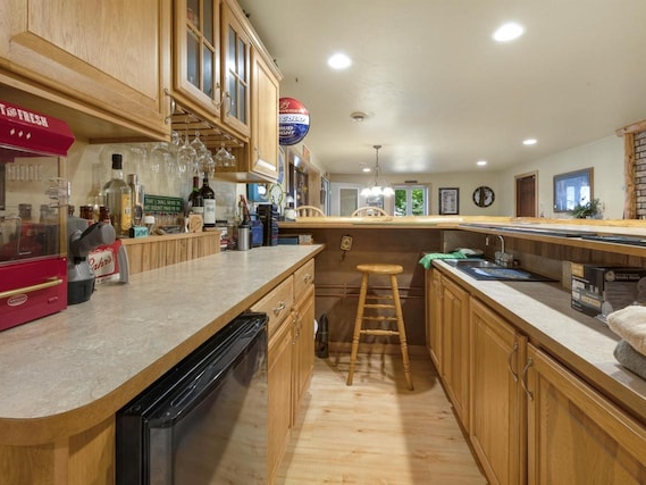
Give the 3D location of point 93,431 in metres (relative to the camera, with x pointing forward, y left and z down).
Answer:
(0.46, 0.29, 0.24)

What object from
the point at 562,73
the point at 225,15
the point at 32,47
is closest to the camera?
the point at 32,47

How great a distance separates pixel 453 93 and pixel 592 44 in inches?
50.0

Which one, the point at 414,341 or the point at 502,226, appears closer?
the point at 502,226

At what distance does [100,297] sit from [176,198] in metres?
0.97

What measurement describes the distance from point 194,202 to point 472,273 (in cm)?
155

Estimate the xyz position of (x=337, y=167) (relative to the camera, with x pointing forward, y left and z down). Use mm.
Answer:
(8861, -377, -1872)

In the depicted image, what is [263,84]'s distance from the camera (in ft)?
7.39

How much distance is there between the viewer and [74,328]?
2.33ft

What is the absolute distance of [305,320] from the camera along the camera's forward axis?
6.52ft

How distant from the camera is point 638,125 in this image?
15.6 ft

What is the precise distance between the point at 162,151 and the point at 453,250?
2207 mm

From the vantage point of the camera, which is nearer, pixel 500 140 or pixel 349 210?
pixel 500 140

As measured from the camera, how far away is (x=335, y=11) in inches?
87.8

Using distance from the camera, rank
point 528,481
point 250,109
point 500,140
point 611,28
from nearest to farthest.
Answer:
point 528,481 < point 250,109 < point 611,28 < point 500,140

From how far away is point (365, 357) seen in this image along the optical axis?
2953mm

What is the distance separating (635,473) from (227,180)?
2404 mm

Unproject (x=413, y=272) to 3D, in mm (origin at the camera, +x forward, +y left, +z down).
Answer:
(3048, -788, 255)

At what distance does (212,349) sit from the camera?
767 millimetres

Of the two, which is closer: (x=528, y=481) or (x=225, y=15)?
(x=528, y=481)

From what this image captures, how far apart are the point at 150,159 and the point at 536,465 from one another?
1.83 metres

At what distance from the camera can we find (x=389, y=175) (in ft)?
33.1

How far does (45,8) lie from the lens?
79cm
